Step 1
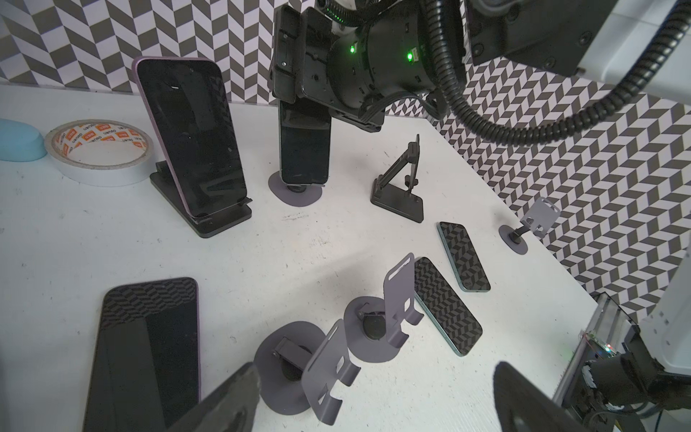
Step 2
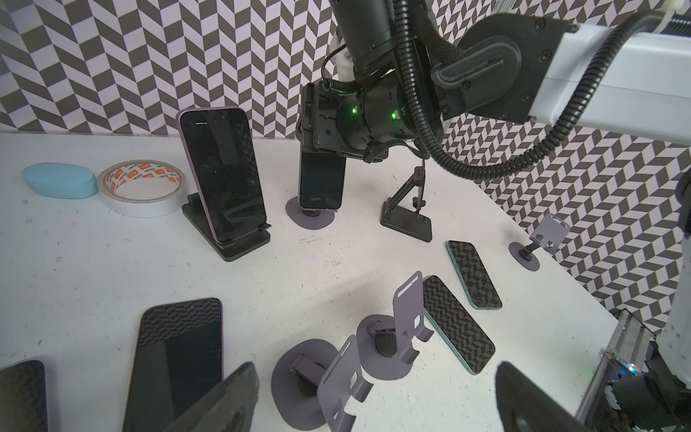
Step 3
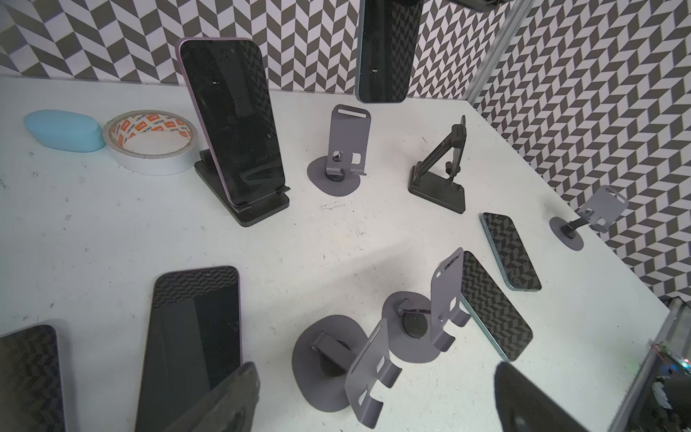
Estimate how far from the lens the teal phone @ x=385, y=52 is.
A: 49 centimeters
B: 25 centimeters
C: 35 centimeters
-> B
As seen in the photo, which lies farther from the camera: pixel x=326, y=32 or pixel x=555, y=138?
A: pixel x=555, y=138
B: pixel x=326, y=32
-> A
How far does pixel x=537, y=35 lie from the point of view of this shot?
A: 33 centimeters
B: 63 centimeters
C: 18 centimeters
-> B
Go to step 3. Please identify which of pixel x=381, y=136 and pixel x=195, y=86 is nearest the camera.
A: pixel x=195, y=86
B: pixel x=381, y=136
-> A
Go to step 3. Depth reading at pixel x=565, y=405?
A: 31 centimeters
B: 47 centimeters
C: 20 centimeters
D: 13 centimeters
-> A
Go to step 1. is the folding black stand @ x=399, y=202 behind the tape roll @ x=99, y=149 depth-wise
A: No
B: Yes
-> B
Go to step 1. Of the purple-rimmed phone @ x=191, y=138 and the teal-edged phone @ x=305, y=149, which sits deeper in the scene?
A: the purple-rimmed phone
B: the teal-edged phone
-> B
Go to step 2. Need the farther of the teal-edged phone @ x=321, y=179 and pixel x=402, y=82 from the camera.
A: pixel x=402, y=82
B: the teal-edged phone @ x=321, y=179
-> B
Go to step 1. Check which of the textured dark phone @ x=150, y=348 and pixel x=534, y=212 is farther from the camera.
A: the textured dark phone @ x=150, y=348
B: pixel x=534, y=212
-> B
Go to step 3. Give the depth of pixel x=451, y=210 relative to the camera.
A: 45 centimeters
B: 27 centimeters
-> A
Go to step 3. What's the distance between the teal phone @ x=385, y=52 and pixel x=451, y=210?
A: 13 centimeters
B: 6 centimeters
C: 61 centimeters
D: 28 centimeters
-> D
